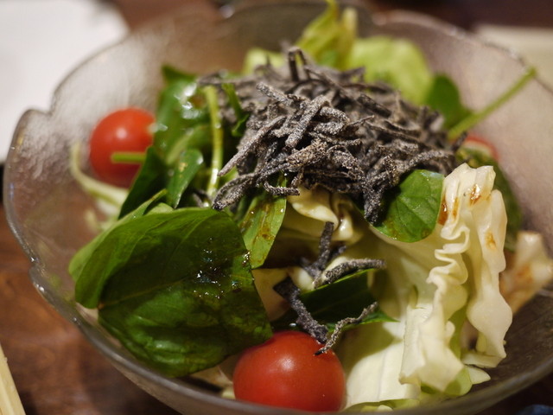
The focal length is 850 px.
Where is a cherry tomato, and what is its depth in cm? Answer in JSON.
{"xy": [290, 374], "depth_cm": 19.9}
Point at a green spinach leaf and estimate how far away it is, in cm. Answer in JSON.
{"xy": [175, 289], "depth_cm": 20.3}
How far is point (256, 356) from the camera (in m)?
0.206
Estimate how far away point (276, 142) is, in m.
0.213
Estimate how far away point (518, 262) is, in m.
0.231
